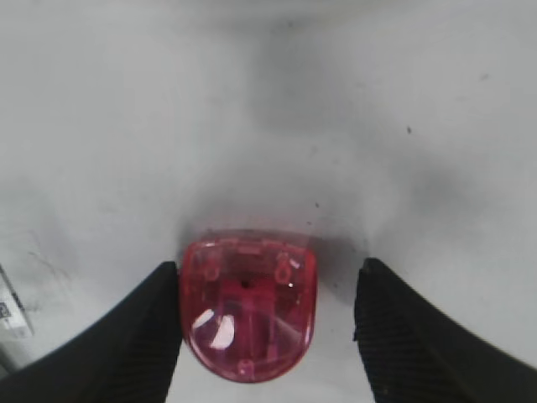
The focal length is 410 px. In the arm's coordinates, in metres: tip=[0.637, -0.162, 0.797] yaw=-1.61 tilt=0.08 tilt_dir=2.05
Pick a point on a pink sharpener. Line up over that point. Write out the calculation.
Pink sharpener: pixel (248, 304)
Spot straight below the gripper: (266, 272)
Error right in the image ≈ -0.005 m
Error up in the image ≈ 0.000 m
Image right, in the arm's axes = (cos(yaw), sin(yaw)) = (cos(-1.61), sin(-1.61)) = (-0.039, -0.999)
Image up, in the arm's axes = (-sin(yaw), cos(yaw)) = (0.999, -0.039)
Move = error right * image right + error up * image up = -0.005 * (-0.039, -0.999) + 0.000 * (0.999, -0.039) = (0.000, 0.005) m
Goal = tip + move = (0.637, -0.162) + (0.000, 0.005) = (0.637, -0.157) m
Length of the move = sqrt(0.000^2 + 0.005^2) = 0.005 m
Already lined up (within 0.02 m)? 0.005 < 0.02, so yes
